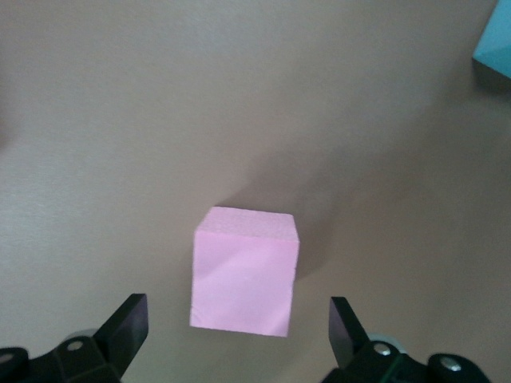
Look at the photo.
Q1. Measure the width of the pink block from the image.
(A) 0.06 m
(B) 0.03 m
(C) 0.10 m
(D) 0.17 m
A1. A

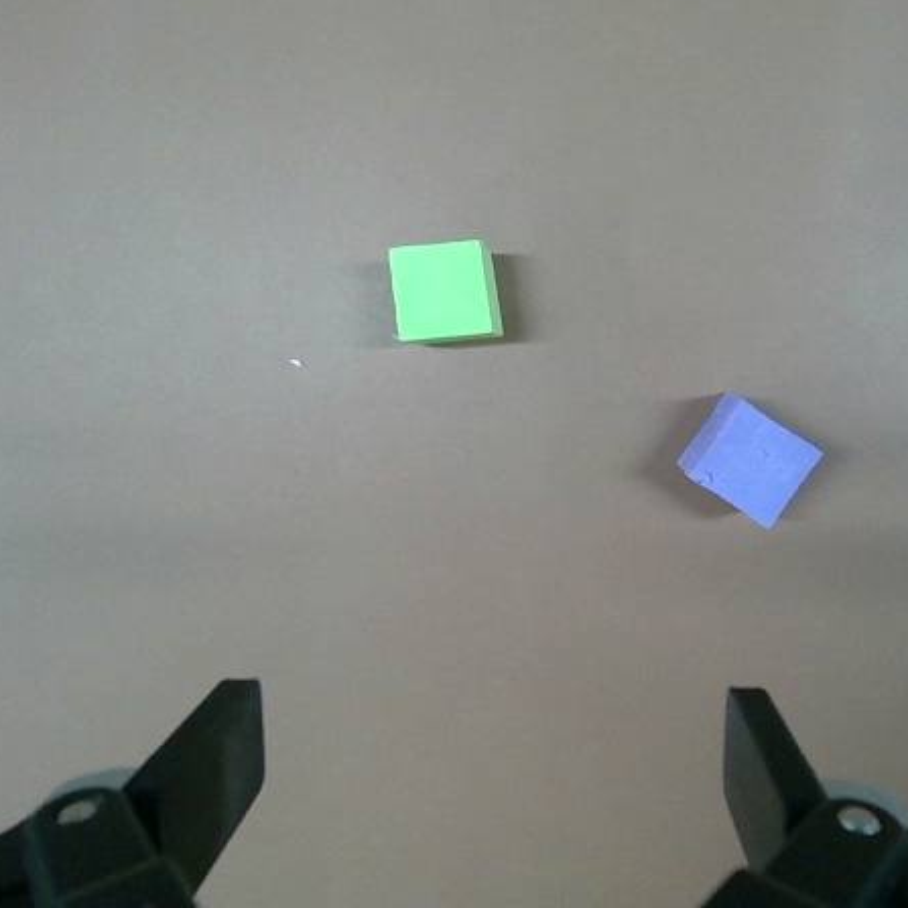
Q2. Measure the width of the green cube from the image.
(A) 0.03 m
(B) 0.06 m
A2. B

